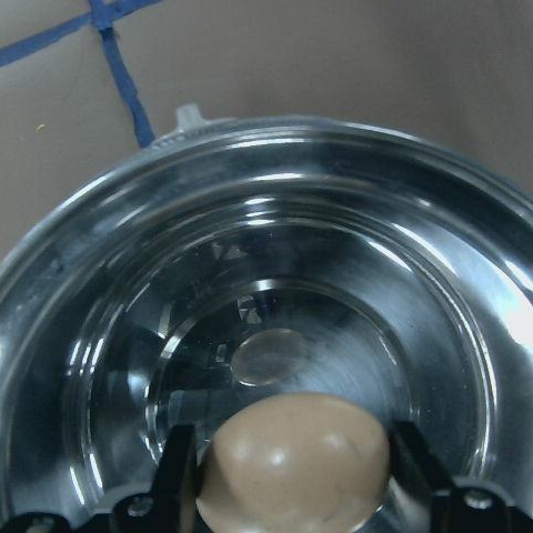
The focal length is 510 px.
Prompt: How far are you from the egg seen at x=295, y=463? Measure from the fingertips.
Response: about 0.8 in

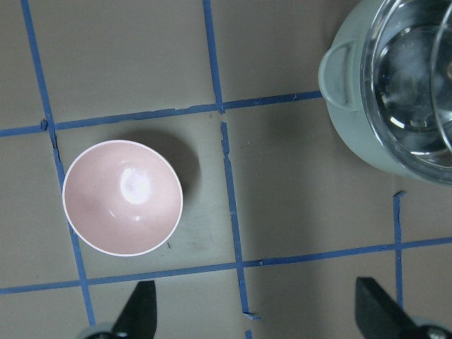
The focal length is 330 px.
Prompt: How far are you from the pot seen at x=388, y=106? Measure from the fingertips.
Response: about 13.2 in

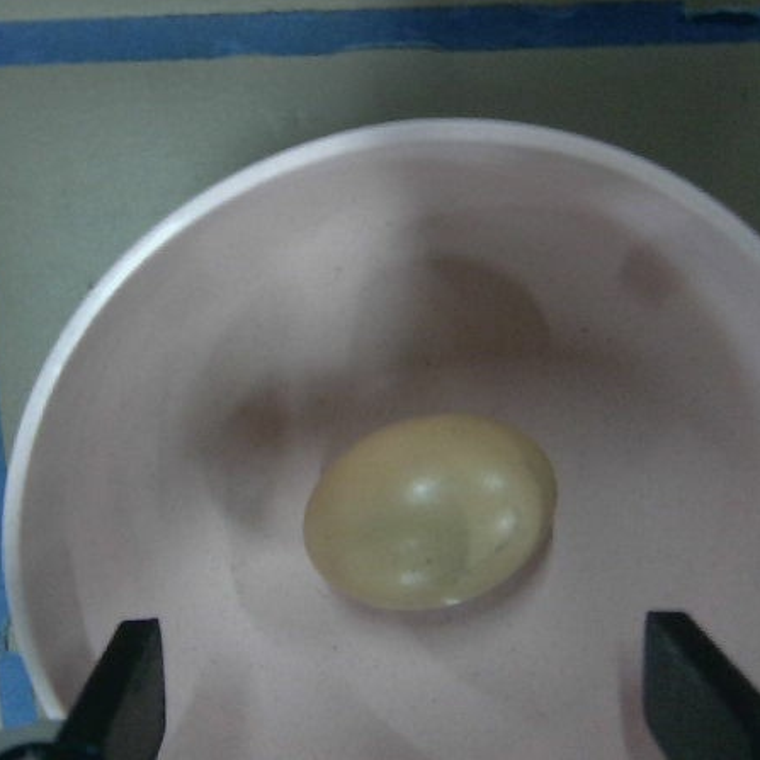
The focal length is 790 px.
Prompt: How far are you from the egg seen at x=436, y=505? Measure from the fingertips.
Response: about 1.1 in

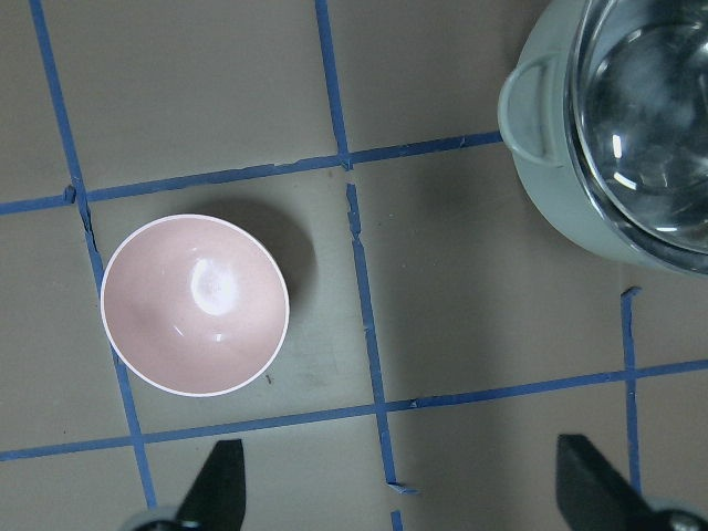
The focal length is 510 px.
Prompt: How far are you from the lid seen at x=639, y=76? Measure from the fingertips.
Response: about 14.6 in

